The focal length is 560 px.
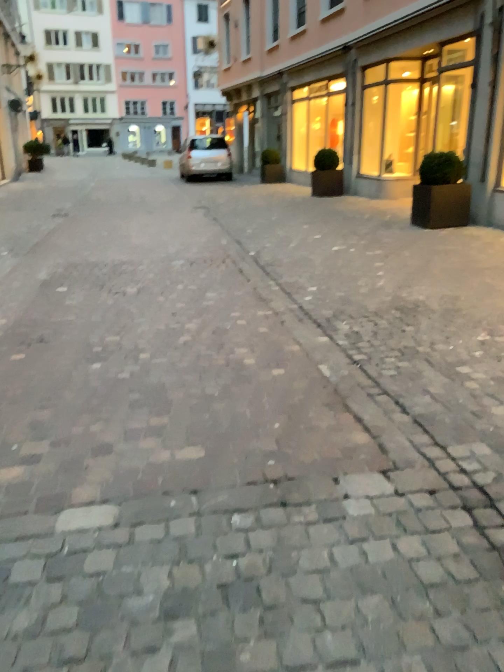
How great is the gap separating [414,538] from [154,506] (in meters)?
0.92

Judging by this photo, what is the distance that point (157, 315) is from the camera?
14.3ft

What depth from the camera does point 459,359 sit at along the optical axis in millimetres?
3383

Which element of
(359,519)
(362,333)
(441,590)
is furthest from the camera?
(362,333)

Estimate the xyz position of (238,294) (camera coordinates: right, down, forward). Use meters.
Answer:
(-0.11, -0.30, 4.95)

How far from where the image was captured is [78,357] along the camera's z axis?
3.51m

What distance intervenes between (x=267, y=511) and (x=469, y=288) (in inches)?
139

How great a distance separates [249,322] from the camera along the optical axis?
416cm

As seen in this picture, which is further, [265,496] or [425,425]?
[425,425]

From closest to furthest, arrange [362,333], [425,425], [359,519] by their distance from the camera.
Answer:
1. [359,519]
2. [425,425]
3. [362,333]

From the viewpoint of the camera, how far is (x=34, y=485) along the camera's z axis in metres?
2.20

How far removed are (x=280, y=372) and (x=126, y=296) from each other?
215 centimetres

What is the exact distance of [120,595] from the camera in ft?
5.41

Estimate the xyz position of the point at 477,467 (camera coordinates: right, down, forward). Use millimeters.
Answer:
(918, 561, 2277)

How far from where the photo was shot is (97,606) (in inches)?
63.6

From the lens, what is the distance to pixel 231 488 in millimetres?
2152

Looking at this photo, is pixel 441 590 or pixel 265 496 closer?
pixel 441 590

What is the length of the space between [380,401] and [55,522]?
1.67 metres

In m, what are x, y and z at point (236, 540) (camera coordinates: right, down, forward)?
(-0.05, 0.71, 1.87)

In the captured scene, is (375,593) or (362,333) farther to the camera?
(362,333)

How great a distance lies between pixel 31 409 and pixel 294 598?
5.76 feet

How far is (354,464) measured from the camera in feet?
7.60

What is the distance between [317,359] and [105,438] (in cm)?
144
